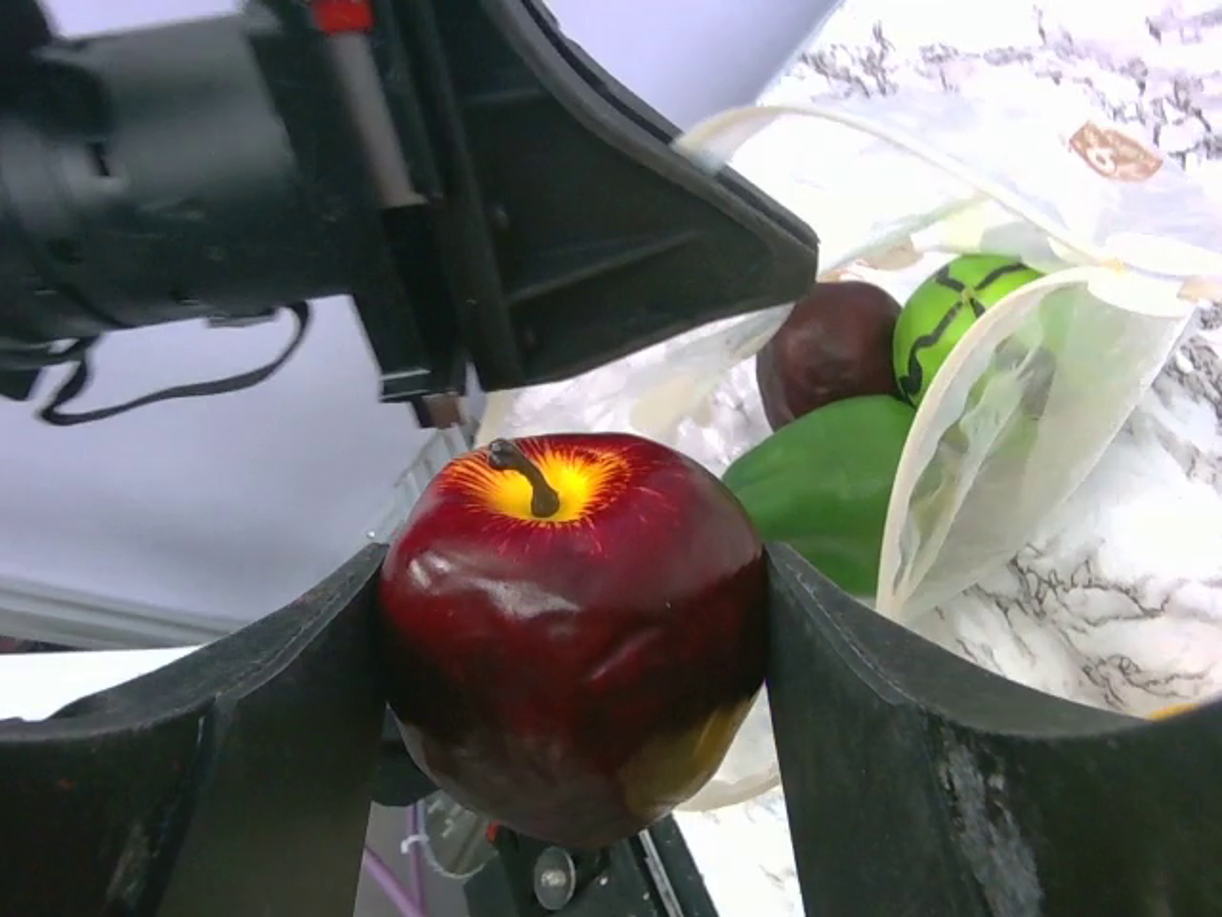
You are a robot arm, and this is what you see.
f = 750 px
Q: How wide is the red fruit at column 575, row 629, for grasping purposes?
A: About 62 millimeters
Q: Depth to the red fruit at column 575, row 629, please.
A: About 108 millimeters
